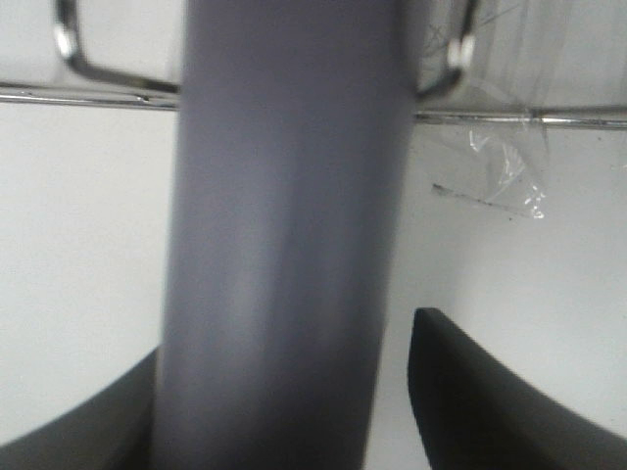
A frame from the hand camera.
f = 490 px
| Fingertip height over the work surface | 0.047 m |
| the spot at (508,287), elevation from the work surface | 0.000 m |
